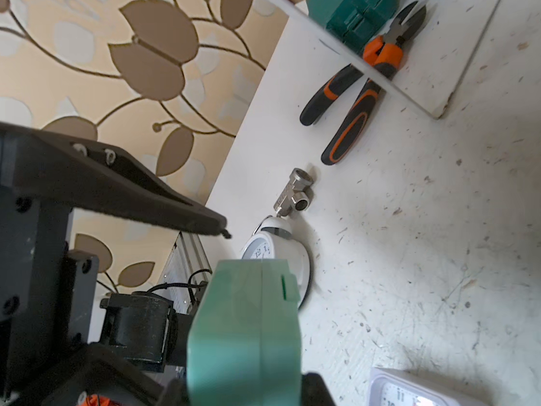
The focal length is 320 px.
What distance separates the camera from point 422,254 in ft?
0.795

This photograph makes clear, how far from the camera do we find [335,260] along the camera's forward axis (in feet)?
1.003

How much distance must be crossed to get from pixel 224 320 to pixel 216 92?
59.9 centimetres

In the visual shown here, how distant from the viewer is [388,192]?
0.282 meters

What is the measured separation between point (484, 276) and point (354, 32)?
0.252m

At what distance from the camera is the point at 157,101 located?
59.0cm

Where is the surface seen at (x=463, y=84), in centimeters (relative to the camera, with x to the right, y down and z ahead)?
(14.0, -8.1, 25.7)

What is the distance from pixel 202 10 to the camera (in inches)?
22.36

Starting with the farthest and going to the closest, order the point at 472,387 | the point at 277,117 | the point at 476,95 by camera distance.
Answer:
the point at 277,117 → the point at 476,95 → the point at 472,387

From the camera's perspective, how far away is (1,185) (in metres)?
0.105

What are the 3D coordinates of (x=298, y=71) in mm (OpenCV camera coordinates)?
(37, -169, 462)

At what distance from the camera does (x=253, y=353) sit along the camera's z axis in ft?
0.244

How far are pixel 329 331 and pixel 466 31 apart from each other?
247 mm

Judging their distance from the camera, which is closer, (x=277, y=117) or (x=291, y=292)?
(x=291, y=292)

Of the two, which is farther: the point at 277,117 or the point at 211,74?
the point at 211,74

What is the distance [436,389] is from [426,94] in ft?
0.665

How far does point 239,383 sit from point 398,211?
0.225m

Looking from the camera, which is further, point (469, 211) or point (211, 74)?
point (211, 74)

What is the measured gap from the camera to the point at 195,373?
7.5cm

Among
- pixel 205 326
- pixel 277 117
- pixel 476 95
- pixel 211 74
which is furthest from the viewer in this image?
pixel 211 74

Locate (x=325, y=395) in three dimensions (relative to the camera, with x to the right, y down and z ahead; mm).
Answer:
(13, 44, 80)

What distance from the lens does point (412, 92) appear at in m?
0.291

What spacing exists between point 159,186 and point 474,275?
19.5 centimetres
